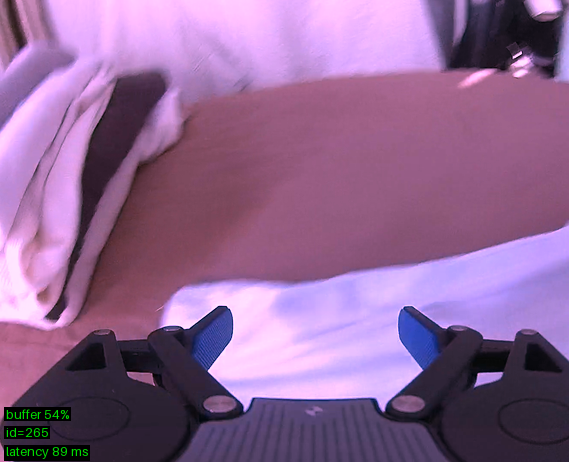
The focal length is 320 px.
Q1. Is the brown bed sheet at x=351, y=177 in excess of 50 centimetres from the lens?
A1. Nope

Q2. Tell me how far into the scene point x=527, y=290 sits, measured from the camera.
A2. 18.1 centimetres

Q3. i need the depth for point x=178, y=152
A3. 40.2 centimetres

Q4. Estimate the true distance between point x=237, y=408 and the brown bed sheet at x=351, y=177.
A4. 27.7 centimetres

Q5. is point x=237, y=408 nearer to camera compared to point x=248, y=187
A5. Yep

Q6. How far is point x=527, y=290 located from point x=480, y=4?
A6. 86.1 centimetres

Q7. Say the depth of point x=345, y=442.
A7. 4.8 centimetres

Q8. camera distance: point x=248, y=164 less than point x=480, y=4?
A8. Yep

